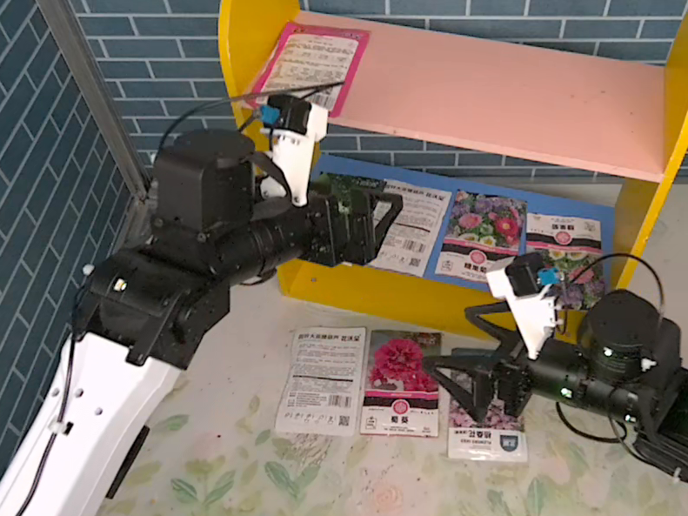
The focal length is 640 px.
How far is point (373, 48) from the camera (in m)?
0.829
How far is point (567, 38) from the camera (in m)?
1.031
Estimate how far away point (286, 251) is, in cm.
54.2
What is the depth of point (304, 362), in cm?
99.0
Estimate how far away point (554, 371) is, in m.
0.591
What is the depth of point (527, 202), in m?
1.008
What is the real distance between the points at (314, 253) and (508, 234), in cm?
45.7
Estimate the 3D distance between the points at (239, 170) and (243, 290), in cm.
64.1
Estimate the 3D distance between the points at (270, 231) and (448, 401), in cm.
51.0
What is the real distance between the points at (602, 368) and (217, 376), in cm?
64.3
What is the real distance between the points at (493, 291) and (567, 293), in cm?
33.6
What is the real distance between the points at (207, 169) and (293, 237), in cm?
12.1
